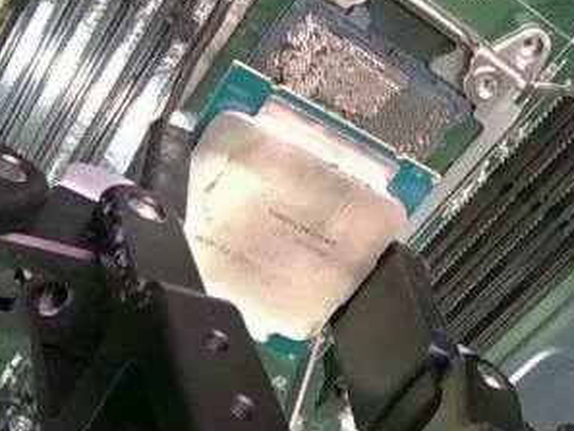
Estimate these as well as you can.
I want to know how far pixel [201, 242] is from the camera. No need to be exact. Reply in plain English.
Pixel [201, 242] appears at a camera distance of 0.15 metres.
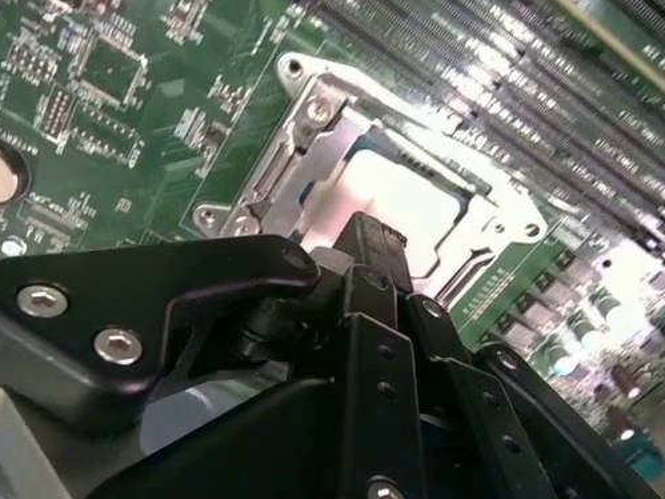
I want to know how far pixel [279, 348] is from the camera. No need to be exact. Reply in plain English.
Pixel [279, 348] appears at a camera distance of 0.11 metres.
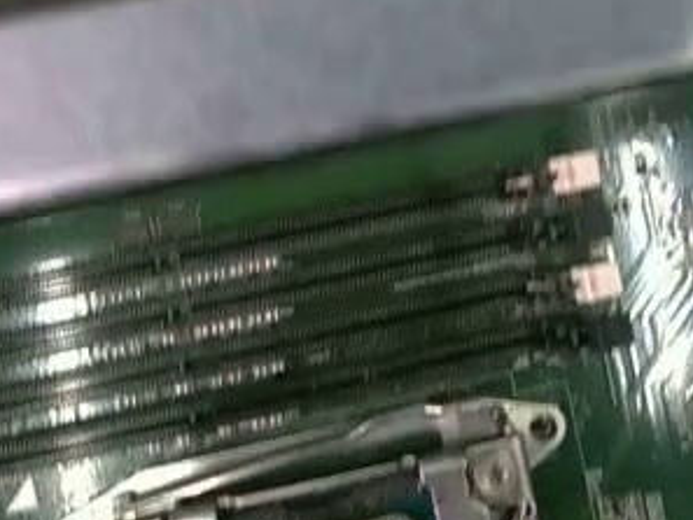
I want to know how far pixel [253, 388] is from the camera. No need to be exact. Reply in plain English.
Pixel [253, 388] appears at a camera distance of 0.19 metres.
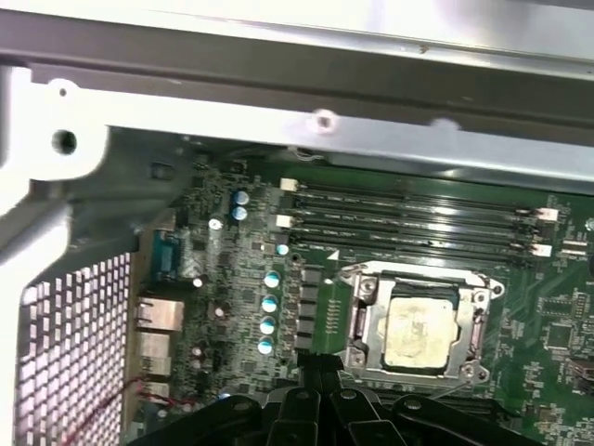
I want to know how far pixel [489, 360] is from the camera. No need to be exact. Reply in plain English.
Pixel [489, 360] appears at a camera distance of 0.24 metres.
